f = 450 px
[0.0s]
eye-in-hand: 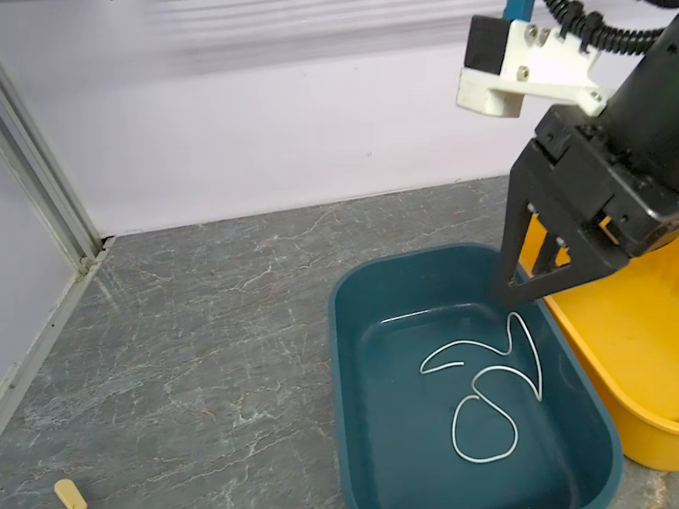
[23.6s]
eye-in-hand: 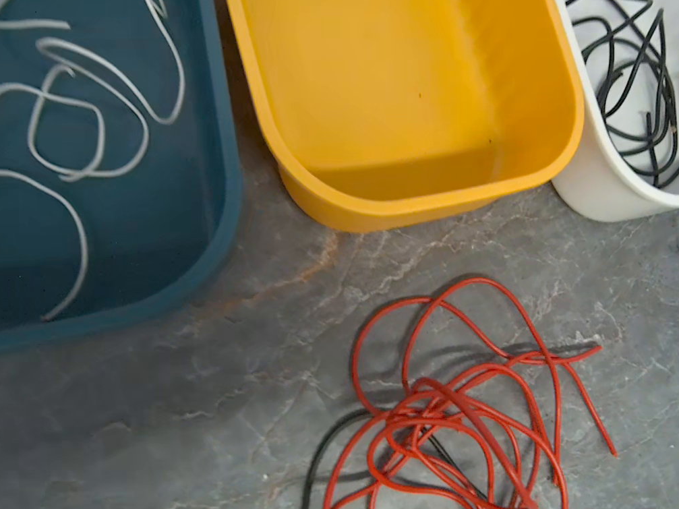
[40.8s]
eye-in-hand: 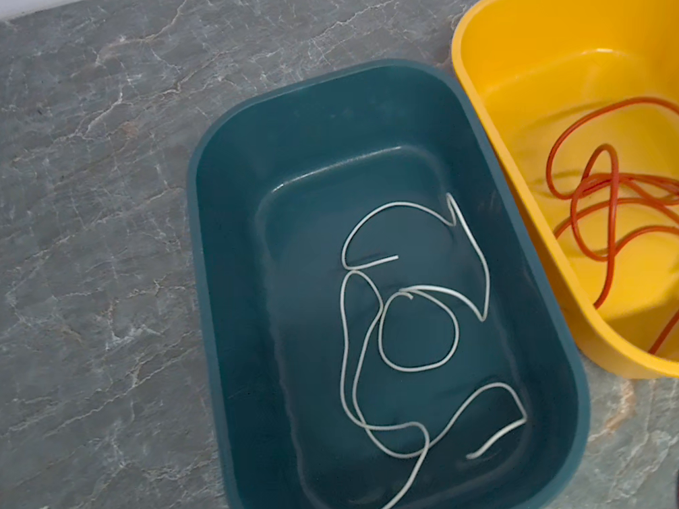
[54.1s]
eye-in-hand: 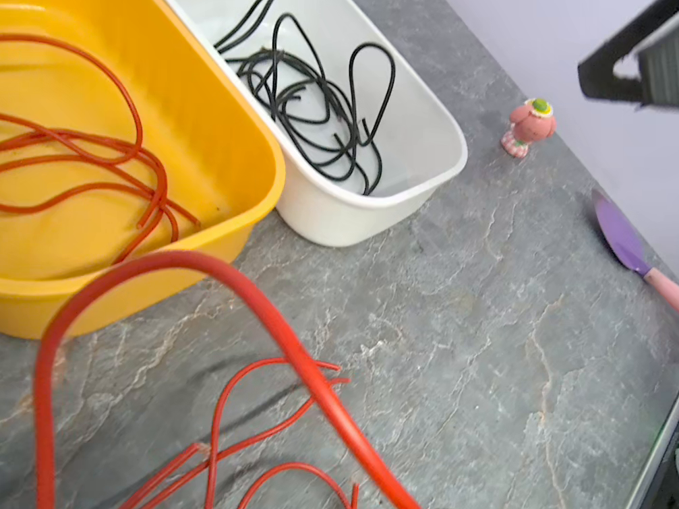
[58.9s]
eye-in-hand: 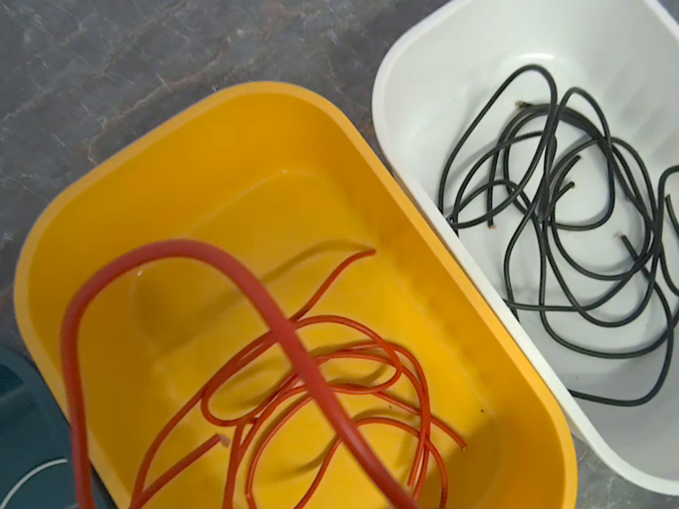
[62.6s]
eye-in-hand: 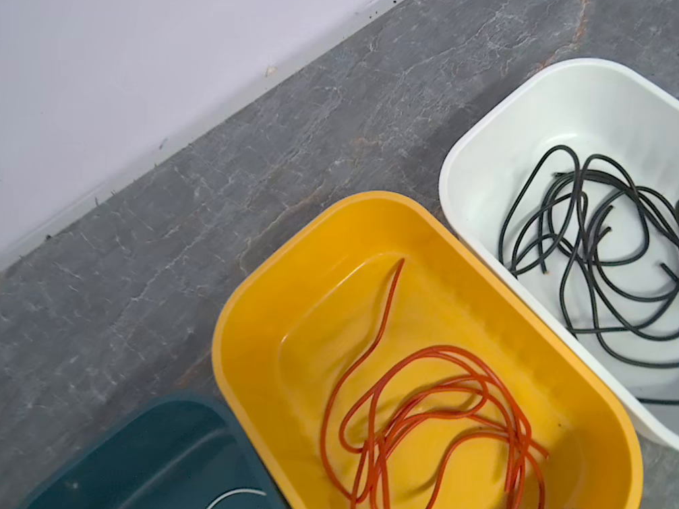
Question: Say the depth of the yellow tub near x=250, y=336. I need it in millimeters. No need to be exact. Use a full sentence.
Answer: The yellow tub near x=250, y=336 appears at a camera distance of 324 mm.

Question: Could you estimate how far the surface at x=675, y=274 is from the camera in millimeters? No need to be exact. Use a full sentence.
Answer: The range from the camera to the surface at x=675, y=274 is 286 mm.

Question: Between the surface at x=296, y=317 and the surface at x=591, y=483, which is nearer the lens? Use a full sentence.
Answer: Comparing how far the surface at x=591, y=483 and the surface at x=296, y=317 are from the camera, the nearer is the surface at x=591, y=483.

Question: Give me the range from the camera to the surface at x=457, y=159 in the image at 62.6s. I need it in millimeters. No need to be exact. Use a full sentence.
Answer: The range from the camera to the surface at x=457, y=159 in the image at 62.6s is 304 mm.

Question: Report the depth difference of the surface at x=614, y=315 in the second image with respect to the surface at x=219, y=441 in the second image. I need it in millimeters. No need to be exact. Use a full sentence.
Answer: The difference in camera distance, the surface at x=614, y=315 in the second image minus the surface at x=219, y=441 in the second image, is 45 mm.

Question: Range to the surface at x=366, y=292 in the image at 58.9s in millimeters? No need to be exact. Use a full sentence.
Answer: The surface at x=366, y=292 in the image at 58.9s is at a depth of 264 mm.

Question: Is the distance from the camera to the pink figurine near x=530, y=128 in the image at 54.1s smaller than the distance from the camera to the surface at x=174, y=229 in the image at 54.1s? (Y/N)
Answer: N

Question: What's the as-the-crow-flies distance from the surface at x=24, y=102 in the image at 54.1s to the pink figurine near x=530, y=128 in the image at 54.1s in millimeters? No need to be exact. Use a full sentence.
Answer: The distance separating the surface at x=24, y=102 in the image at 54.1s and the pink figurine near x=530, y=128 in the image at 54.1s is roughly 435 mm.

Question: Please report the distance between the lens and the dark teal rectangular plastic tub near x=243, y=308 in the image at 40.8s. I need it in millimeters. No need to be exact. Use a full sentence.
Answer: Judging by eye, the dark teal rectangular plastic tub near x=243, y=308 in the image at 40.8s is 272 mm from the camera.

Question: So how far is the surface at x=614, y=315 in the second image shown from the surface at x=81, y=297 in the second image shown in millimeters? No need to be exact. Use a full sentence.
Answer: Measured point to point, the surface at x=614, y=315 in the second image shown and the surface at x=81, y=297 in the second image shown are 298 mm apart.

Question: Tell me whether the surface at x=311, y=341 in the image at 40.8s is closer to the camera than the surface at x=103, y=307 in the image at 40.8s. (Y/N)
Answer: Y

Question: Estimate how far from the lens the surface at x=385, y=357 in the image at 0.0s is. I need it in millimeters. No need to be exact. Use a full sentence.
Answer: The surface at x=385, y=357 in the image at 0.0s is at a depth of 400 mm.

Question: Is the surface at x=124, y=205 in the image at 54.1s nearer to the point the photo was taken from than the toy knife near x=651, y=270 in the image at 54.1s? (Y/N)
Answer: Y

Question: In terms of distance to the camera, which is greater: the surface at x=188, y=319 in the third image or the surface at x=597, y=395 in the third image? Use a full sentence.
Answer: Between the surface at x=188, y=319 in the third image and the surface at x=597, y=395 in the third image, the object deeper in the scene is the surface at x=188, y=319 in the third image.

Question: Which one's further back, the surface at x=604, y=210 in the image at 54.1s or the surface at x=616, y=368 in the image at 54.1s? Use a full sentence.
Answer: Of the surface at x=604, y=210 in the image at 54.1s and the surface at x=616, y=368 in the image at 54.1s, the more distant from the viewpoint is the surface at x=604, y=210 in the image at 54.1s.

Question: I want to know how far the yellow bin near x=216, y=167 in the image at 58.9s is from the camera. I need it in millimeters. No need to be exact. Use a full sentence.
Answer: The yellow bin near x=216, y=167 in the image at 58.9s lies at roughly 260 mm from the camera.

